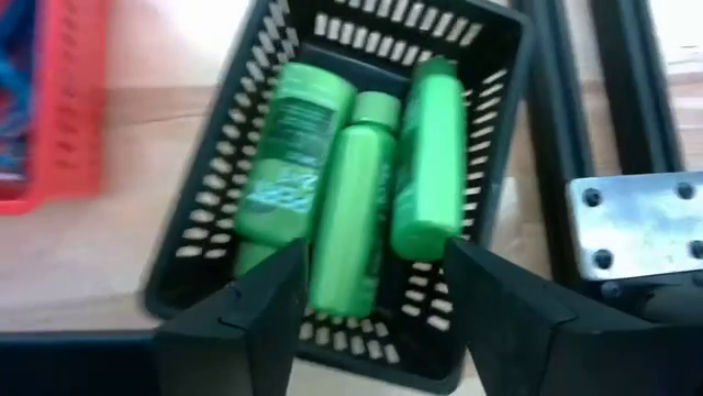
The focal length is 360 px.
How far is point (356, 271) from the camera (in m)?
0.145
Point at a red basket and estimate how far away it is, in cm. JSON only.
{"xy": [64, 155], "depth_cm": 14.1}
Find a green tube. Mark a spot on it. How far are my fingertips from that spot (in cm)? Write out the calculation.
Where the fingertips would meet: at (384, 258), depth: about 10.9 cm
Green tube: at (347, 253), depth: about 14.6 cm
Ahead = object depth - fingertip depth = 14.6 - 10.9 = 3.7 cm
Right of the fingertips: about -1.2 cm
Down from the fingertips: about 0.4 cm
Distance = sqrt(ahead^2 + right^2 + down^2) = sqrt(3.7^2 + (-1.2)^2 + 0.4^2) = 3.9 cm
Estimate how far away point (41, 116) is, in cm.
12.8
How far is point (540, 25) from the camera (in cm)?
19.0
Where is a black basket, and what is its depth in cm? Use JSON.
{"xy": [365, 39], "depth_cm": 17.7}
